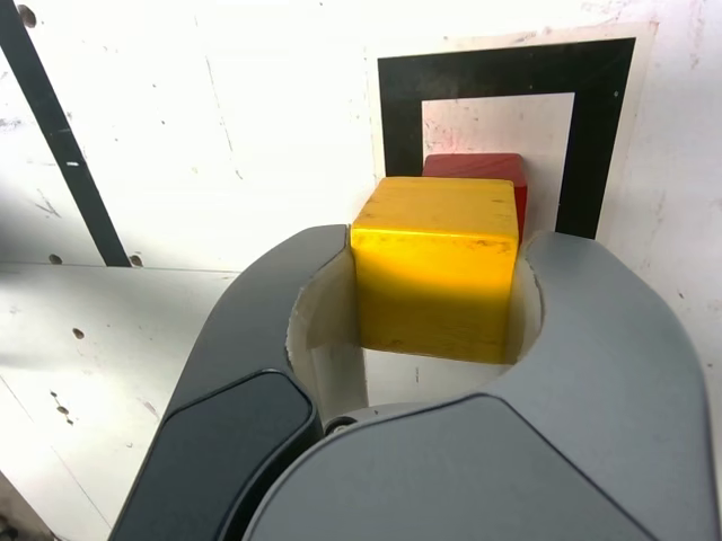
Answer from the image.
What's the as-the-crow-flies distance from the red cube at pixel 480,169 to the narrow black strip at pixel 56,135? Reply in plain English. ~22.6 cm
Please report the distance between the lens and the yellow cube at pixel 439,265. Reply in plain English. That's 10.6 cm.
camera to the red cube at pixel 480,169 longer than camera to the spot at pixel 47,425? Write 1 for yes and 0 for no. 0
